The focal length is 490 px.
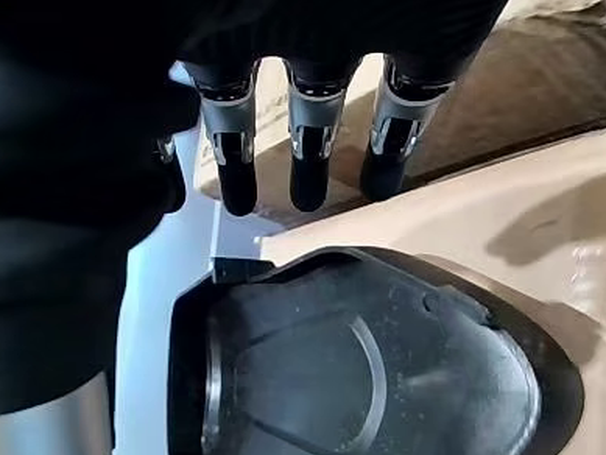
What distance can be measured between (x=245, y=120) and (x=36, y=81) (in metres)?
0.11

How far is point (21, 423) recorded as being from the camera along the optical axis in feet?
0.19

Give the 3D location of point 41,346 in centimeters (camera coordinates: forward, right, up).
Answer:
(5.5, -3.1, -1.4)

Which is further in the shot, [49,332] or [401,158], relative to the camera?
[401,158]

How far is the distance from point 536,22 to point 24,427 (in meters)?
0.22

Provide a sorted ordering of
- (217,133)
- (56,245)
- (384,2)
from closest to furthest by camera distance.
(56,245) < (384,2) < (217,133)

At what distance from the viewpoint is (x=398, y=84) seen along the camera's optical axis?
0.399 feet

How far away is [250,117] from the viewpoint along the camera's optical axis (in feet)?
0.50

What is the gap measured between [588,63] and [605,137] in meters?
0.03

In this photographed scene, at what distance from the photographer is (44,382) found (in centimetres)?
5.7

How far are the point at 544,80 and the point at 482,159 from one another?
0.314 ft

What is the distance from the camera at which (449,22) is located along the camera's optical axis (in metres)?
0.08

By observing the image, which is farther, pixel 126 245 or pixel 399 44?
pixel 399 44

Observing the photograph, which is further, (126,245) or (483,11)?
(483,11)

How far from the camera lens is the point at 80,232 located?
0.174 ft

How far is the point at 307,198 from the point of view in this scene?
189mm

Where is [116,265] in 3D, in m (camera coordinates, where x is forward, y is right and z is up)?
(0.060, -0.023, -0.005)

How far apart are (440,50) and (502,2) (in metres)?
0.01

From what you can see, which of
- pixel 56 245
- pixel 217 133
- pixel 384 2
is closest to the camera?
pixel 56 245

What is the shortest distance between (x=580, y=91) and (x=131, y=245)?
24.8cm

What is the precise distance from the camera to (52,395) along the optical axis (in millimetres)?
59

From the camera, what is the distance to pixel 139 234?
2.41 inches

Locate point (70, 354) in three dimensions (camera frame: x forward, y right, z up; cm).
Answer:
(5.8, -2.8, -1.6)
